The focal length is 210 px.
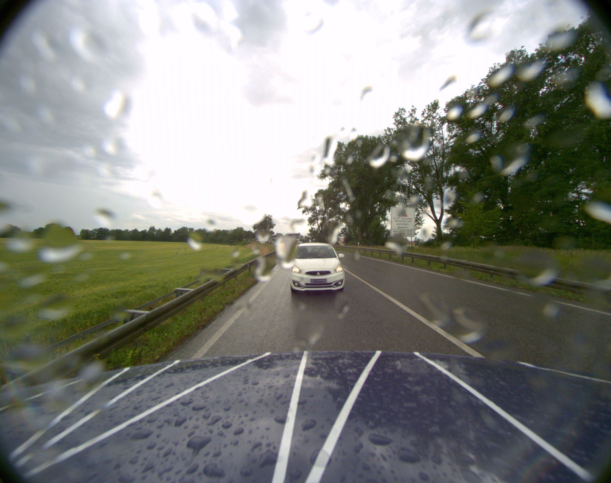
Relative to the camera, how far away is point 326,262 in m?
6.89

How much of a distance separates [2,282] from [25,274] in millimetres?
4054

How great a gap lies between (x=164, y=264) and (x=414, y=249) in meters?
30.6

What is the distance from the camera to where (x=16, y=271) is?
16.7 meters

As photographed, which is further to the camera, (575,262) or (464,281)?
(575,262)

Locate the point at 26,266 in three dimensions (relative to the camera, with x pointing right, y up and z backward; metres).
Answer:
(-26.72, -2.11, -20.50)

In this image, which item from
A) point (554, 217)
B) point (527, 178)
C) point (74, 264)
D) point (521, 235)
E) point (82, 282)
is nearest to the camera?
point (82, 282)

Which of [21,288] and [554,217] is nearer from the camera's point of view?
[21,288]

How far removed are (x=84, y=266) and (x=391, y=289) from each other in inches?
1106

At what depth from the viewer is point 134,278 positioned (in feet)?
48.6

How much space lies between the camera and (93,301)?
855 centimetres

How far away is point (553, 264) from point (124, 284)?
25.7 meters

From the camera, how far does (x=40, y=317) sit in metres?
6.51

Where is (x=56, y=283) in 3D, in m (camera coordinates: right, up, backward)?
(-14.28, -2.26, -12.23)

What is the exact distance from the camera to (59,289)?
35.7 feet

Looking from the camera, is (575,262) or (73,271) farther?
(73,271)

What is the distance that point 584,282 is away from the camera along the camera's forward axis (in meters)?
8.34

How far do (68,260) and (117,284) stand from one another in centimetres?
2267

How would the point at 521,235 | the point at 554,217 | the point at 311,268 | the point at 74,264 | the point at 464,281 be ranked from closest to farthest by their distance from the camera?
the point at 311,268, the point at 464,281, the point at 74,264, the point at 554,217, the point at 521,235

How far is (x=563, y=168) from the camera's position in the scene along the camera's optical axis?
2441 cm

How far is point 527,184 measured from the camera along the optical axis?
94.6 ft

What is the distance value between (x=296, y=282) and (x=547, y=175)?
120 ft

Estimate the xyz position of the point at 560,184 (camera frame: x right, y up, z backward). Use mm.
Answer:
(28238, 6591, -23874)
